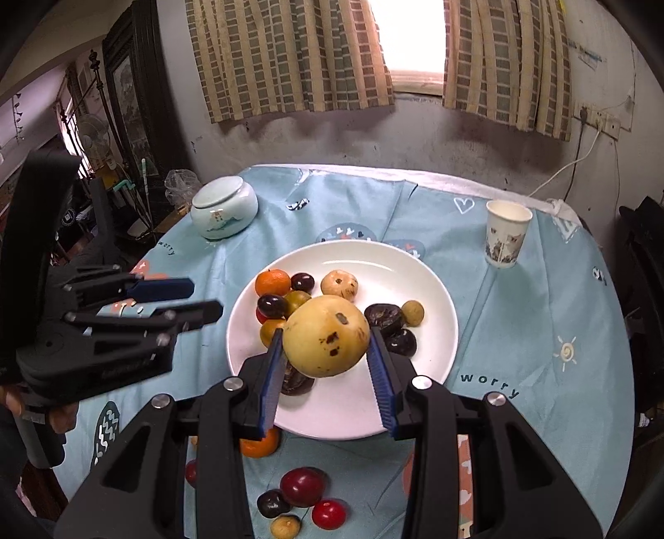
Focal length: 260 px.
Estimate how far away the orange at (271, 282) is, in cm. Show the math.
Physical size ≈ 4.4 cm
Edge pixels: (254, 282), (290, 282)
Apparent size = 290 - 254 = 36 px
Distance from the camera = focal length · physical size / apparent size = 260 · 4.4 / 36 = 31.8 cm
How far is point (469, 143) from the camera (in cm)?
76.7
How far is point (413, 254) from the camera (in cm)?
35.4
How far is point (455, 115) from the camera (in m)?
0.71
